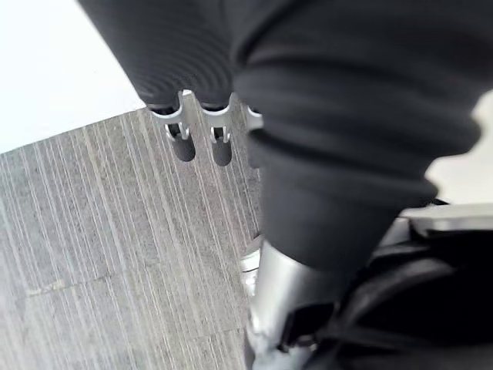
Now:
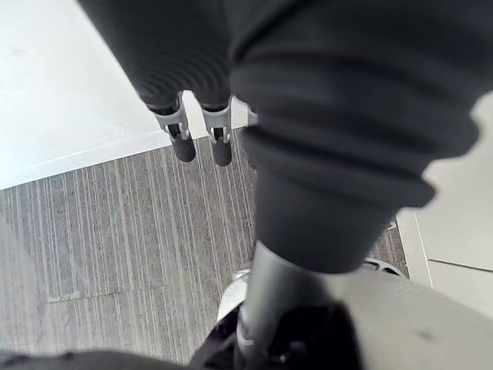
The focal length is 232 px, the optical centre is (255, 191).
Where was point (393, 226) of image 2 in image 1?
hidden
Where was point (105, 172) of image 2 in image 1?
[73, 142]
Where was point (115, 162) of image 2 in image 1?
[84, 129]
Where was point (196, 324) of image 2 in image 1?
[199, 296]
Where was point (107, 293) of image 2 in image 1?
[96, 277]
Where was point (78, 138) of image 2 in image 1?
[34, 102]
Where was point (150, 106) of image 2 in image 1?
on the gripper
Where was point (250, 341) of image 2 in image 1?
moved
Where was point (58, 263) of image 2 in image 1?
[32, 251]
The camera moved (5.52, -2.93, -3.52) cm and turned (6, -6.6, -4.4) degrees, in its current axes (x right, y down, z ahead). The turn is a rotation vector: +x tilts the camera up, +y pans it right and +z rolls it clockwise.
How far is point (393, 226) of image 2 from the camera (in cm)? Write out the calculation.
Match in image 1: hidden, so can't triangulate
Estimated depth ≈ 59.8 cm
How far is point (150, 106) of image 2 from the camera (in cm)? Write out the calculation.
Match in image 1: it moves with the camera, so can't triangulate
Estimated depth ≈ 11.7 cm
